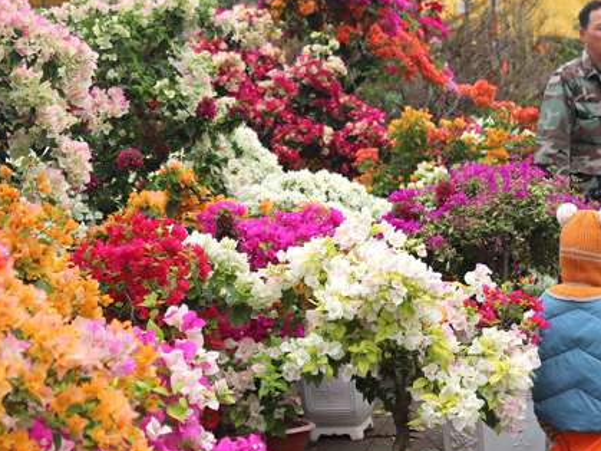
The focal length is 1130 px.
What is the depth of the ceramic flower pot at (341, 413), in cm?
520.3
